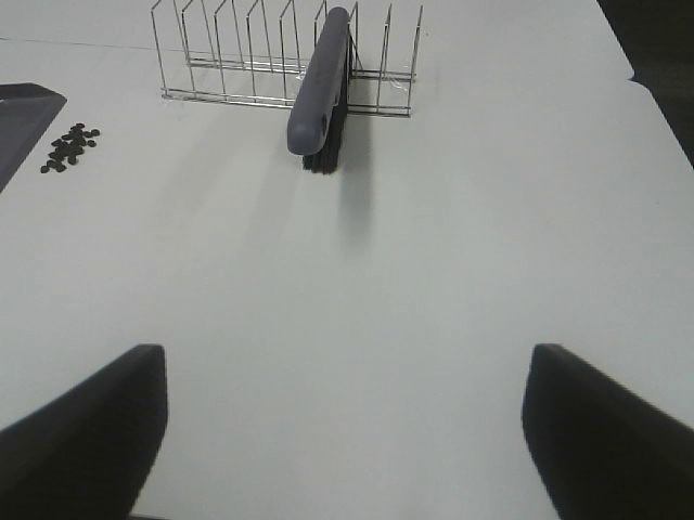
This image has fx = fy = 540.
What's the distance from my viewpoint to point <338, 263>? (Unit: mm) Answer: Around 473 mm.
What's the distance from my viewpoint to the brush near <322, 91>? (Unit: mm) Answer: Around 433 mm.
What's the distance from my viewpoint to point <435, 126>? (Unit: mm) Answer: Around 619 mm.
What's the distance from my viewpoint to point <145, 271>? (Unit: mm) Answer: Around 462 mm.
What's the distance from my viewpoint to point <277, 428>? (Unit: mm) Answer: Around 369 mm.
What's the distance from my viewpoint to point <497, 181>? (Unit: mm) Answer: Around 554 mm.
